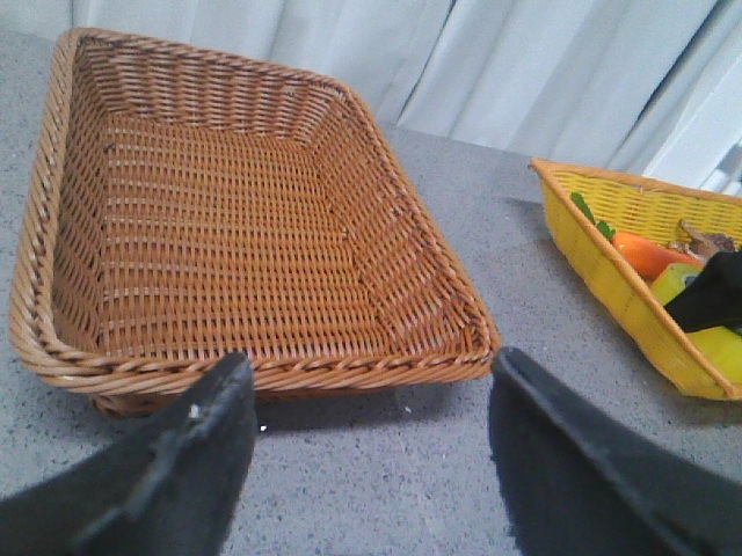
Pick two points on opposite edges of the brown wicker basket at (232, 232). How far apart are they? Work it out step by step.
True span ~ 24.4 cm
Opposite edges: (26, 206), (470, 286)
Span in pixels = sqrt((470 - 26)**2 + (286 - 206)**2) = 451 px
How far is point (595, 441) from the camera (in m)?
0.077
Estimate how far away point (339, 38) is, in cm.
58.6
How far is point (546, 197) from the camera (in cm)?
57.2
